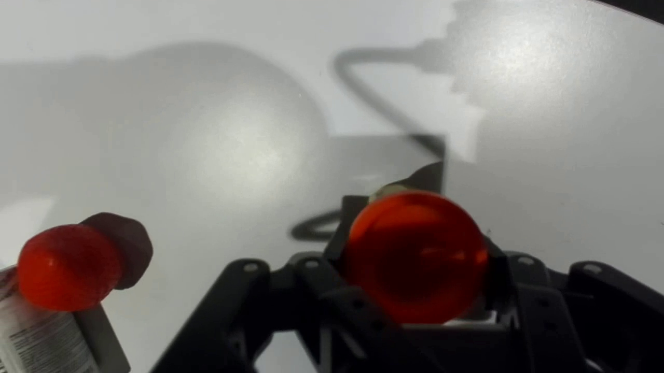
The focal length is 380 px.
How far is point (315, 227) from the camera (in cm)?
19.9
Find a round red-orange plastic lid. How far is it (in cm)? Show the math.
Pixel: (416, 255)
Edge pixels: (363, 210), (473, 301)
Size in the image = sqrt((473 - 363)**2 + (301 - 210)**2) = 143 px
Actual size ~ 5.2 cm
Depth = focal length * actual size / size in the image = 380 * 5.2 / 143 = 13.8 cm
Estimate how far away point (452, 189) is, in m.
0.186
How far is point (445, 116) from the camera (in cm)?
18.0
